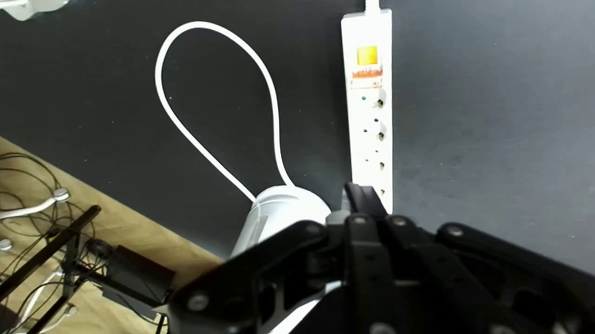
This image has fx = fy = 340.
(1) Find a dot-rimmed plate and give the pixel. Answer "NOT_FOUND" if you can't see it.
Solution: NOT_FOUND
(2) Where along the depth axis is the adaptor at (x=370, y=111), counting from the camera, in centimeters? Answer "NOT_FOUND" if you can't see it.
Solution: The adaptor at (x=370, y=111) lies at roughly 40.1cm from the camera.
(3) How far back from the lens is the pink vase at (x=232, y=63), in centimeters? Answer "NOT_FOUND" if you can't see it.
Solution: NOT_FOUND
